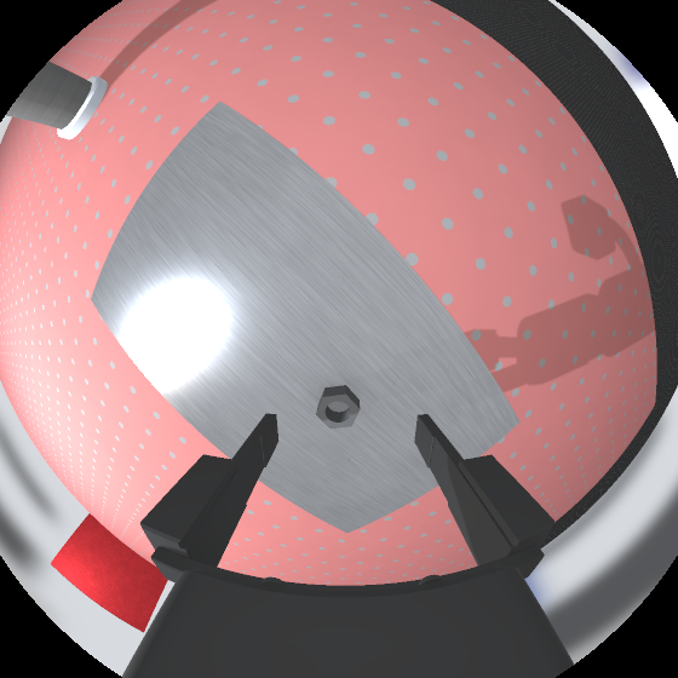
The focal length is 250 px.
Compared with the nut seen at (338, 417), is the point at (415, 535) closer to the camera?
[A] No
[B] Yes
[A] No

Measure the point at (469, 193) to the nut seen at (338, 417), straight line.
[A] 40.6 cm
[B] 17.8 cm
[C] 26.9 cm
[B] 17.8 cm

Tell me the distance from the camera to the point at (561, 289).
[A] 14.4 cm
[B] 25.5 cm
[A] 14.4 cm

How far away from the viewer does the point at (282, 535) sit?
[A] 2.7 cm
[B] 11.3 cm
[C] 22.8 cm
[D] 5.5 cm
[C] 22.8 cm

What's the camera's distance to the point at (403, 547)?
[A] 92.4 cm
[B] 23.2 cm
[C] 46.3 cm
[B] 23.2 cm

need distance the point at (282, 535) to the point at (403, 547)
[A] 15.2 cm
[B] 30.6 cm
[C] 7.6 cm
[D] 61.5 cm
[A] 15.2 cm

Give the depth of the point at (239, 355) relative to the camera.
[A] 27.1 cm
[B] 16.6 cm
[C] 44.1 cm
[B] 16.6 cm

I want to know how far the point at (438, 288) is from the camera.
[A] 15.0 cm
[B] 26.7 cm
[A] 15.0 cm

